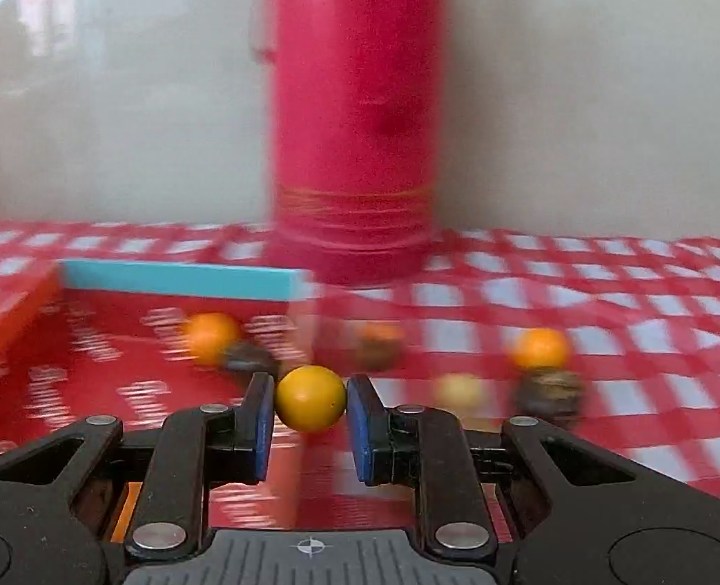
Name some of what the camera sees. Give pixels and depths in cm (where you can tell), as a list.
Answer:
- yellow fruit (310,397)
- red box (91,373): 28.8 cm

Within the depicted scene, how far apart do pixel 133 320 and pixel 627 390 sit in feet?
1.092

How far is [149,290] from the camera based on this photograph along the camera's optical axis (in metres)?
0.311

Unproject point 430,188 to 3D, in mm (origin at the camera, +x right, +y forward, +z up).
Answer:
(59, 417, 85)

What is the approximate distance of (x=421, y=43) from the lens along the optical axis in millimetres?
335

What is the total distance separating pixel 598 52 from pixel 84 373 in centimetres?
55.9

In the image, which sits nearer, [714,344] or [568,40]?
[714,344]

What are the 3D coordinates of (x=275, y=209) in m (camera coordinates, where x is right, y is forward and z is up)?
(-0.070, 0.425, 0.069)

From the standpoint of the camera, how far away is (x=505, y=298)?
405mm

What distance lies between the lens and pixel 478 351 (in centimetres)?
34.7

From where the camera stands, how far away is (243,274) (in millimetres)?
308

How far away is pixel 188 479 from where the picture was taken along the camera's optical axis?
7.4cm

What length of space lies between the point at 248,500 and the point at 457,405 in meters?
0.122

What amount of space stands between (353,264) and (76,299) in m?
0.209

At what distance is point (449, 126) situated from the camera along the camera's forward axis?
1.664 feet

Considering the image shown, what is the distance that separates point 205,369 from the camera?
11.93 inches

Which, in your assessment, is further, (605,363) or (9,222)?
(9,222)

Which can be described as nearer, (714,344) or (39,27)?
(714,344)
